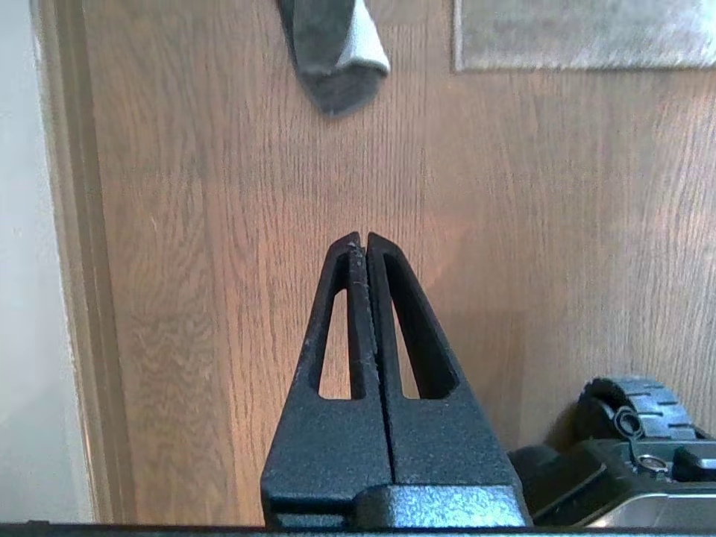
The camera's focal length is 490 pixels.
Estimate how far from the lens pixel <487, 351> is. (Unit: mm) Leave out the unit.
599

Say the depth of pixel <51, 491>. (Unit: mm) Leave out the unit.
453

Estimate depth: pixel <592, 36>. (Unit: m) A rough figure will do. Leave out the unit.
0.53

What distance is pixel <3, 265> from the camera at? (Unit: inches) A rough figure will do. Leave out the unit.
15

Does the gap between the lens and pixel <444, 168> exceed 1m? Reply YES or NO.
NO.

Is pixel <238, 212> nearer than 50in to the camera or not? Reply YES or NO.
YES.

